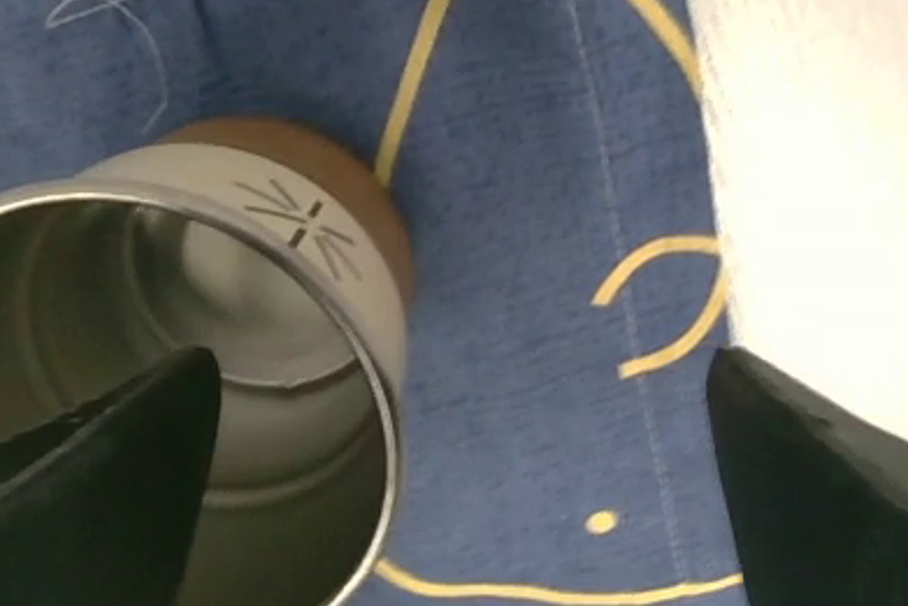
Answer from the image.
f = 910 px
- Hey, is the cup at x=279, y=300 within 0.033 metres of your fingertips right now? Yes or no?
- no
